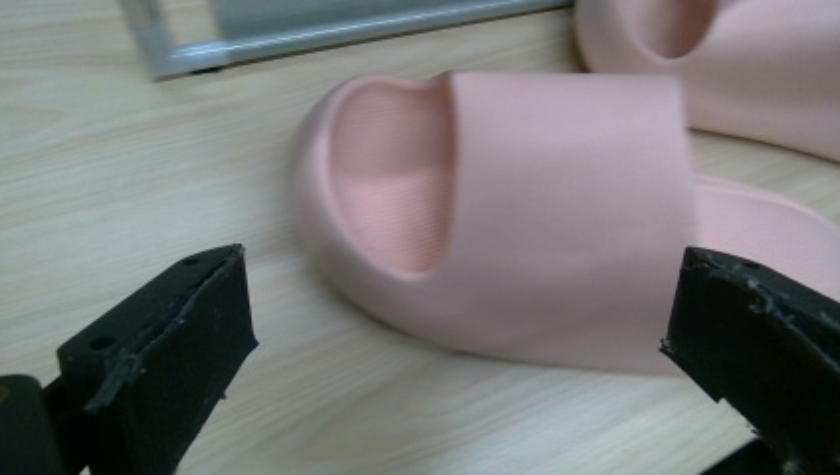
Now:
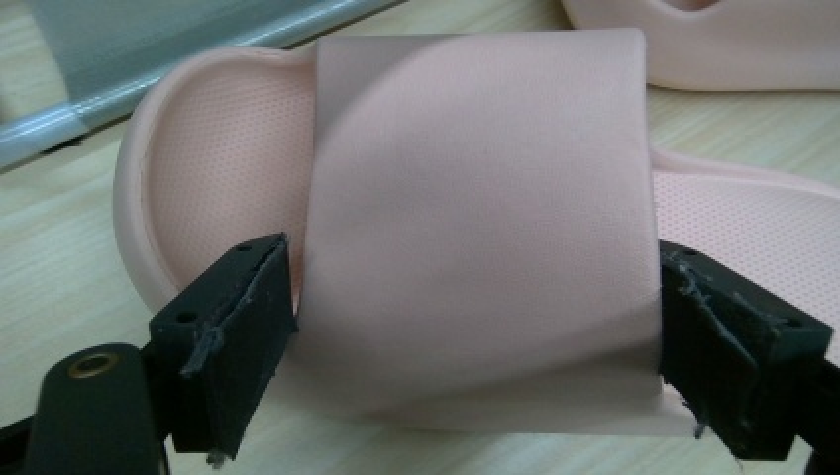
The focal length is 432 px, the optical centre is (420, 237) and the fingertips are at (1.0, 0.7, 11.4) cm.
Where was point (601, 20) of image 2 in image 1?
[610, 63]
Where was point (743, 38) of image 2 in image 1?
[706, 86]
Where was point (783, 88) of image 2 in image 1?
[737, 133]
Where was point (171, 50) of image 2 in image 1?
[296, 22]
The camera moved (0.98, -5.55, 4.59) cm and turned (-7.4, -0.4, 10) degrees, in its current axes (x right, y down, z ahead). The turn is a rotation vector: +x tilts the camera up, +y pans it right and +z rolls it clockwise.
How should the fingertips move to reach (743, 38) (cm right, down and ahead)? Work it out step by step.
Match in image 1: (706, 86)
Lens distortion: small
Without the rotation = (706, 86) rotated by (7.4, 0.4, -10) degrees = (691, -33)
Parallax in y = -33 − 38 = -71 px
Pixels from centre = -33 − 237 = -270 px
Depth = (focal length × move down − pixels from centre × move ahead) ÷ parallax = (432 × (-5.55) − (-270) × 4.59) ÷ (-71) = (-2397.6 − (-1239.3)) ÷ (-71) = -1158.3 ÷ (-71) = 16.3 cm
Right of the camera ≈ 12.4 cm
Down from the camera ≈ -7.6 cm
From the fingertips = (right, down, depth) − fingertips = (12.4, -7.6, 16.3) − (1.0, 0.7, 11.4) = (11.4, -8.3, 4.9) cm
Would the fingertips close on that exact spot? no
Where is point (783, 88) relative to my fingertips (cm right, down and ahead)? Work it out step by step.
Match in image 1: (737, 133)
Lens distortion: small
Without the rotation = (737, 133) rotated by (7.4, 0.4, -10) degrees = (728, 13)
Parallax in y = 13 − 88 = -75 px
Pixels from centre = 13 − 237 = -224 px
Depth = (focal length × move down − pixels from centre × move ahead) ÷ parallax = (432 × (-5.55) − (-224) × 4.59) ÷ (-75) = (-2397.6 − (-1028.16)) ÷ (-75) = -1369.44 ÷ (-75) = 18.3 cm
Right of the camera ≈ 15.6 cm
Down from the camera ≈ -6.4 cm
From the fingertips = (right, down, depth) − fingertips = (15.6, -6.4, 18.3) − (1.0, 0.7, 11.4) = (14.6, -7.1, 6.9) cm
Would the fingertips close on that exact spot? no
